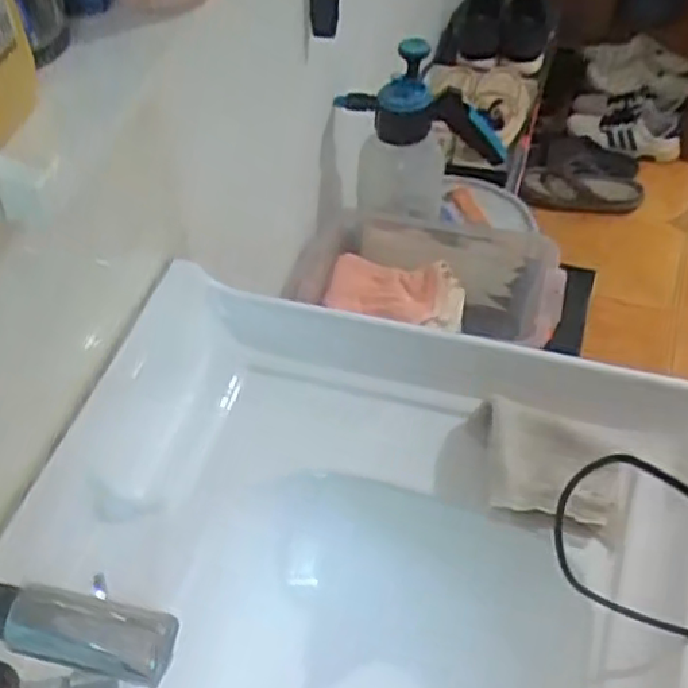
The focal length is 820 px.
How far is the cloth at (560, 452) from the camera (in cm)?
63.9
